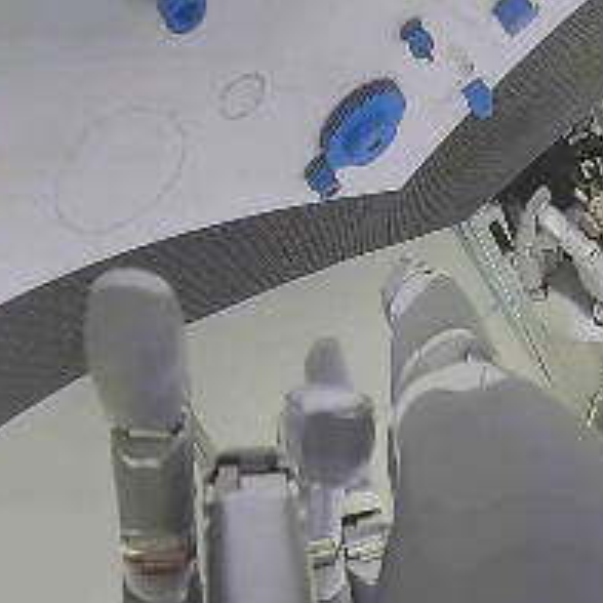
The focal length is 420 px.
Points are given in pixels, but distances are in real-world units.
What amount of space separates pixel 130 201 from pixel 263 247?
16.2 centimetres

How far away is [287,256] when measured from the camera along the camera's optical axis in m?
0.430

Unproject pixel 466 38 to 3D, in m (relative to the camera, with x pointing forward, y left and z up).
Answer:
(0.262, -0.101, 0.152)

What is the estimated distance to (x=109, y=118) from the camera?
0.567ft

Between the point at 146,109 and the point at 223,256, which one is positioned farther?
the point at 223,256

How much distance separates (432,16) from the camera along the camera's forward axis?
229mm

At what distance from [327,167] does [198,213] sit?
3.59 inches

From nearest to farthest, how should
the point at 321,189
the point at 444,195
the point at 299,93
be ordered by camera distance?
the point at 299,93 → the point at 321,189 → the point at 444,195

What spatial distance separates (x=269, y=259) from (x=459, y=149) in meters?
0.238

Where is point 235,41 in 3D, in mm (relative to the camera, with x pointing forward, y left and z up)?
(180, 33, 91)

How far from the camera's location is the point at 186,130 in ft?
0.684

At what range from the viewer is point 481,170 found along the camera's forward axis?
0.571 metres

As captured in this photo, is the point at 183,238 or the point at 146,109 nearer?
the point at 146,109

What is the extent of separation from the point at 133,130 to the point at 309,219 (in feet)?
0.721

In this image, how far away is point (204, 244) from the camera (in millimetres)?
309

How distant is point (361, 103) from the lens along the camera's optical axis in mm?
260

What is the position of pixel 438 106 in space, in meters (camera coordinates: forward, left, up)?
(0.334, -0.106, 0.137)

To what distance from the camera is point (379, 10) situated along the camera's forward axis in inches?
8.13

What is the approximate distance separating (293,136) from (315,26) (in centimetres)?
7.4

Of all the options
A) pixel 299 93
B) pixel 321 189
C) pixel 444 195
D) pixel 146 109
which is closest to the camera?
pixel 146 109

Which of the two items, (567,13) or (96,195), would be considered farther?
(567,13)

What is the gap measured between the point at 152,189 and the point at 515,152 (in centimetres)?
54.8

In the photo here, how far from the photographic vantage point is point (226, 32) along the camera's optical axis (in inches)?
6.82
